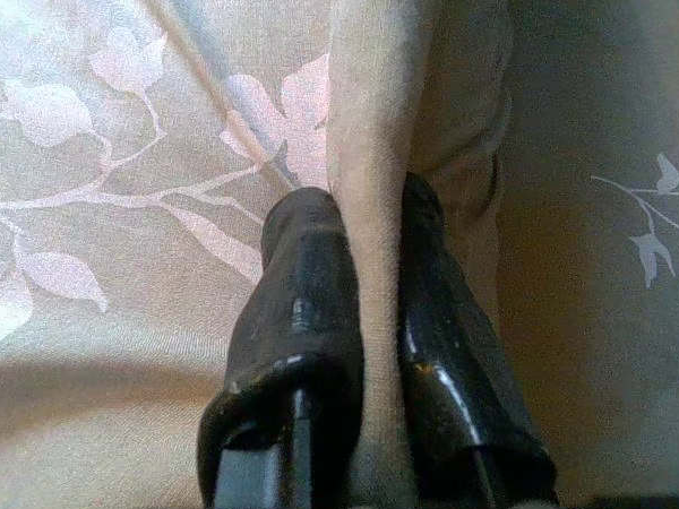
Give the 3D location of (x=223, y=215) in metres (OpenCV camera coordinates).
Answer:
(-0.025, -0.008, 0.100)

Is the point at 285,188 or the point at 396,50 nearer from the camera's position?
the point at 396,50

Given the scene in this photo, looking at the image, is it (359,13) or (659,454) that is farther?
(659,454)

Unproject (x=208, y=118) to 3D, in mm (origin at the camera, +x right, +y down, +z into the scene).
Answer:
(-30, -31, 105)

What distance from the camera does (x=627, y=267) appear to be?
20.6cm

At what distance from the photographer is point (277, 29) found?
0.108 meters

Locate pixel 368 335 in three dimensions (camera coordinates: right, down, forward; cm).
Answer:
(0.4, 1.0, 5.7)

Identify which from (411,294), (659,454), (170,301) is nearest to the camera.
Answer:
(411,294)

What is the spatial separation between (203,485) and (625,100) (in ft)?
0.885

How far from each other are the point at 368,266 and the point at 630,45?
0.273m

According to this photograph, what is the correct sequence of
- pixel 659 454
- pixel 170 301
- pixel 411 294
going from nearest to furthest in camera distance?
pixel 411 294, pixel 170 301, pixel 659 454

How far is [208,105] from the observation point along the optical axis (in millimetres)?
105

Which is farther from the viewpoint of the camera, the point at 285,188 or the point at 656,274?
the point at 656,274

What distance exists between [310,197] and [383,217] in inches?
0.63

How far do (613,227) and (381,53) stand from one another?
0.187 meters

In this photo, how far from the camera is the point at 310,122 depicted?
0.335 feet

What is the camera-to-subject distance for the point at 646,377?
0.627 feet

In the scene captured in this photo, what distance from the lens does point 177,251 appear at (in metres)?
0.098

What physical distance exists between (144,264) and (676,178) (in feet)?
0.804

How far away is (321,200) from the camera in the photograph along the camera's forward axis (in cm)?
7.2

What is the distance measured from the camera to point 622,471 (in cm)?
18.3

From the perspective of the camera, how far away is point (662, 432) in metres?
0.187

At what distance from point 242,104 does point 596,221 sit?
0.592 ft
